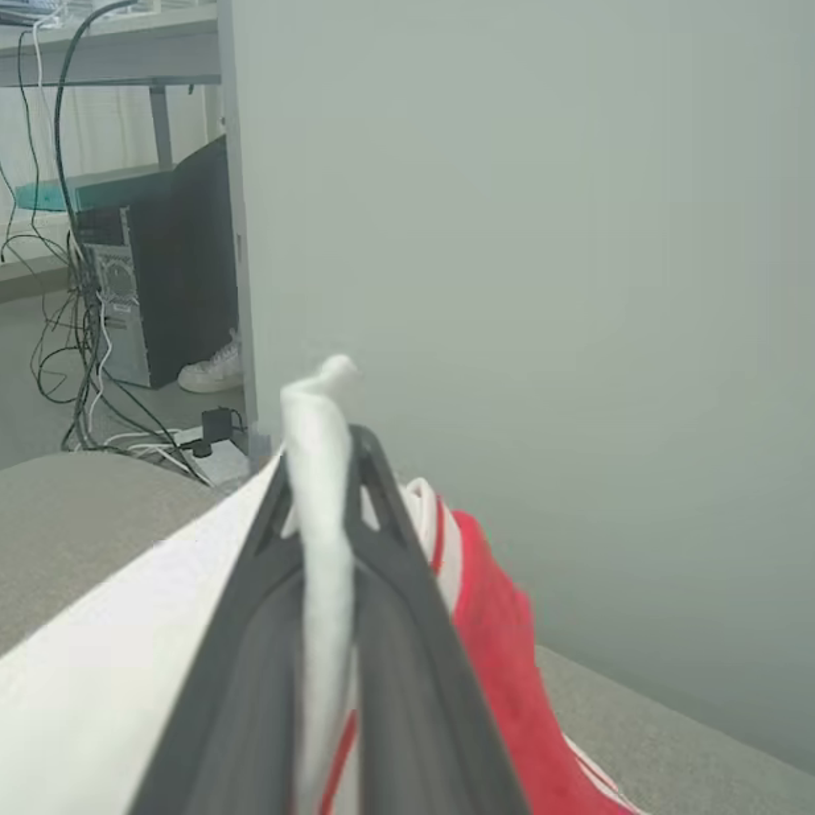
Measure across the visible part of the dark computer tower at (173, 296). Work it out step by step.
Actual span ≈ 39.6 cm
Opposite edges: (148, 172), (187, 364)
Span in the image = sqrt((187 - 148)^2 + (364 - 172)^2) = 196 px
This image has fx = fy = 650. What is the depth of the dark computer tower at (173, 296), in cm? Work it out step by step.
Distance = focal length * actual span / span in the image = 650 * 39.6 / 196 = 131.3 cm
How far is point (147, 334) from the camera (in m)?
1.34
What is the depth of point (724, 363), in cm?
48.3
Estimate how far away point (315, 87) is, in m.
0.63
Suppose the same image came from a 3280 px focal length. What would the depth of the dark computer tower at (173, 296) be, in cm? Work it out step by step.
Distance = focal length * actual span / span in the image = 3280 * 39.6 / 196 = 662.7 cm
